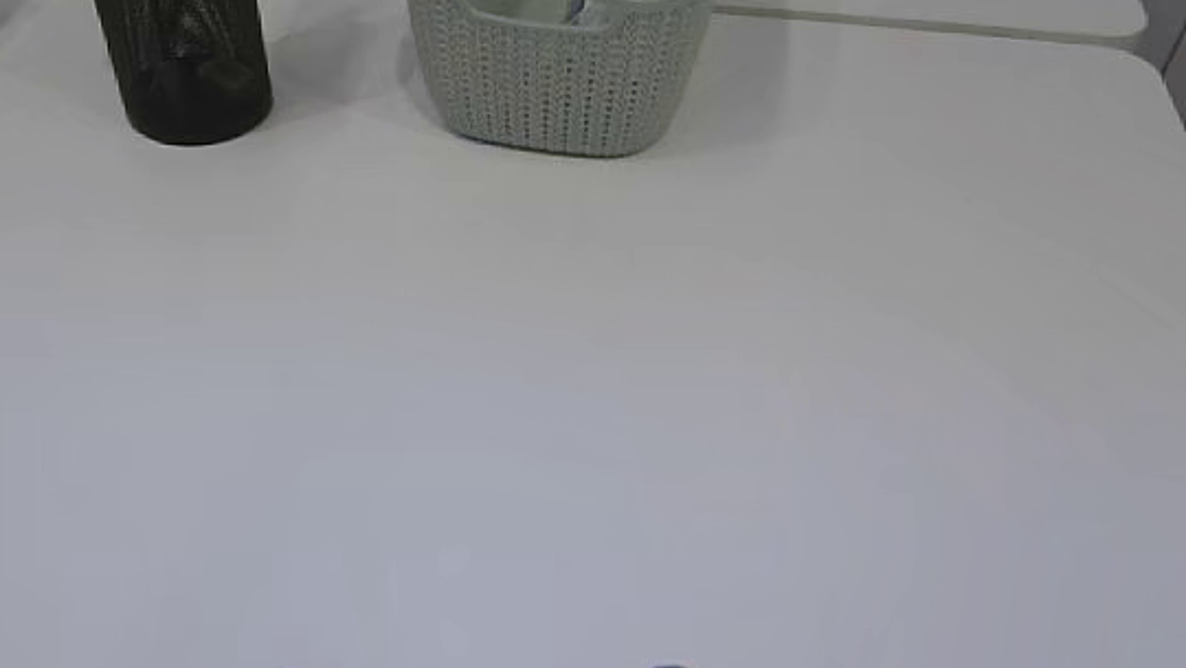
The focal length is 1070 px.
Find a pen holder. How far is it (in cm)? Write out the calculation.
Location: (183, 60)
Edges: (115, 69), (269, 69)
Span in pixels = 269 - 115 = 154 px
Physical span ≈ 7.9 cm
Distance from the camera = focal length · physical span / span in pixels = 1070 · 7.9 / 154 = 54.9 cm
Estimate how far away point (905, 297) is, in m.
0.497
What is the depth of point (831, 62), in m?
0.624
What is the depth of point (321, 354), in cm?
47.2
